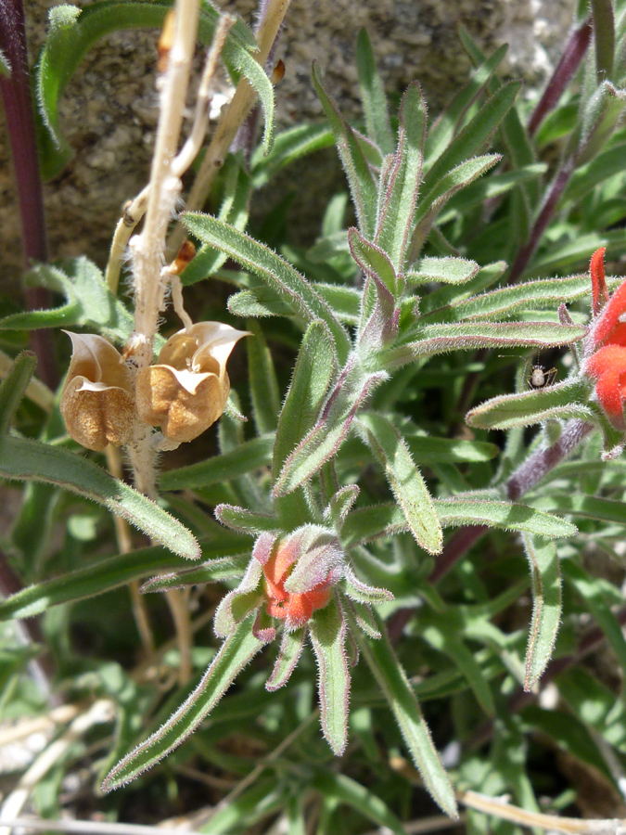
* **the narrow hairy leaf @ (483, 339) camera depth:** 11.5 cm
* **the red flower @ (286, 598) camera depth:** 11.2 cm
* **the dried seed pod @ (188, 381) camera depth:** 10.7 cm
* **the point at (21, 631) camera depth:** 16.2 cm
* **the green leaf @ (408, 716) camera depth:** 13.2 cm
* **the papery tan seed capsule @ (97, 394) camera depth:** 11.1 cm
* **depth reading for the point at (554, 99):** 15.2 cm
